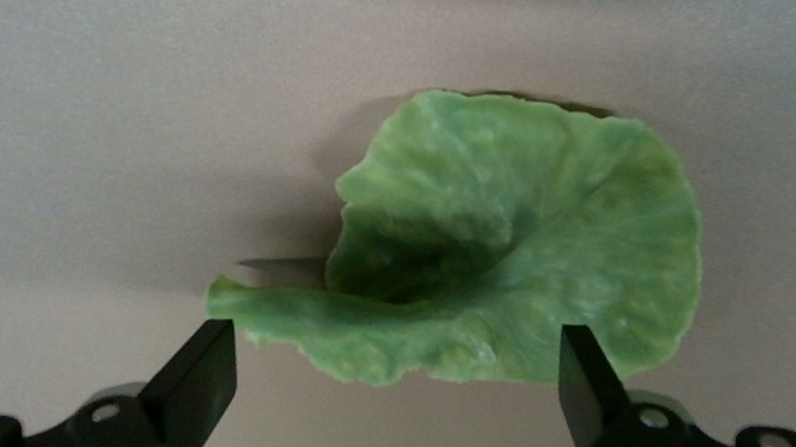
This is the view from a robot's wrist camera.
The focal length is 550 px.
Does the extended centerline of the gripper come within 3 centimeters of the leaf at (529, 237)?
No

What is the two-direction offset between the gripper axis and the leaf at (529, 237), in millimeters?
Move 40 millimeters to the right and 33 millimeters up.

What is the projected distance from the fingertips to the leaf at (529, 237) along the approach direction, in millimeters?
The leaf at (529, 237) is 7 millimeters ahead.

